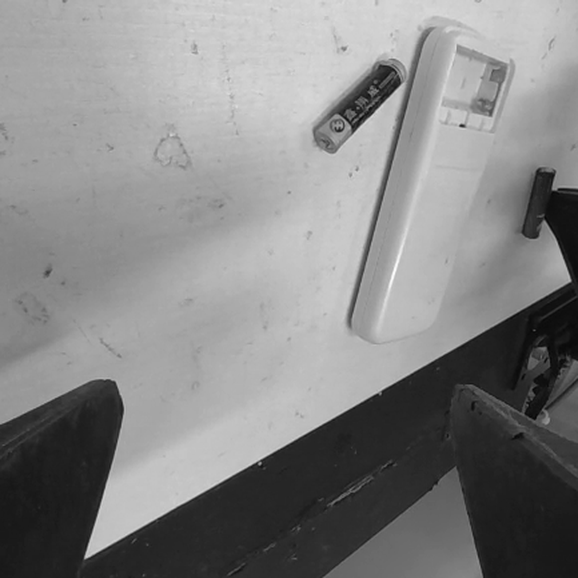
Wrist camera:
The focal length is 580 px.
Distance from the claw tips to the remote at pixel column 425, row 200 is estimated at 12.6 cm.
